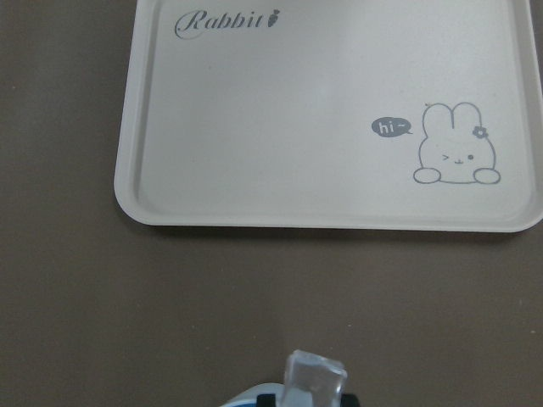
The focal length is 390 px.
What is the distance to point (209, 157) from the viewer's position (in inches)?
11.73

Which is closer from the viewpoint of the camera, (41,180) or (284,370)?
(284,370)

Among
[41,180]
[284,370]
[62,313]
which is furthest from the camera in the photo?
[41,180]

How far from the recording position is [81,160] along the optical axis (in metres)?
0.306

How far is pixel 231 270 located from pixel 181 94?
0.144 meters

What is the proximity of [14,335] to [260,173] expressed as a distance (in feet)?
0.692

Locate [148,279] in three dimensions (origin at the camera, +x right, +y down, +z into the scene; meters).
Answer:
(-0.089, 0.055, 0.282)

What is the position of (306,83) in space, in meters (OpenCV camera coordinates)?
(0.027, -0.093, 0.305)

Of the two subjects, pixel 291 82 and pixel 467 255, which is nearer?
pixel 467 255

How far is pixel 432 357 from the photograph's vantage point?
256 millimetres

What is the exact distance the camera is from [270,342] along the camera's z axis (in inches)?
10.45

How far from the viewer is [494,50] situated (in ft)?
0.982

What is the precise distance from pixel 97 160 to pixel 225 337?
0.167 metres

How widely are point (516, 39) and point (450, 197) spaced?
13.8 centimetres

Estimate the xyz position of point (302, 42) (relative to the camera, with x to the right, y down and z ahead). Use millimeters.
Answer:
(24, -128, 314)

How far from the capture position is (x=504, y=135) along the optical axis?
0.284m

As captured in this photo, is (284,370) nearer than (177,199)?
Yes

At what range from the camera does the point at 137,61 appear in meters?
0.315

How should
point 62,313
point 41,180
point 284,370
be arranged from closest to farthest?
point 284,370 < point 62,313 < point 41,180

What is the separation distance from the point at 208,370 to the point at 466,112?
0.855 ft

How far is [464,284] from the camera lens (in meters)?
0.264

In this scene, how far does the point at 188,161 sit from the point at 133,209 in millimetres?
54

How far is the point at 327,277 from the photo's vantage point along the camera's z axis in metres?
0.272
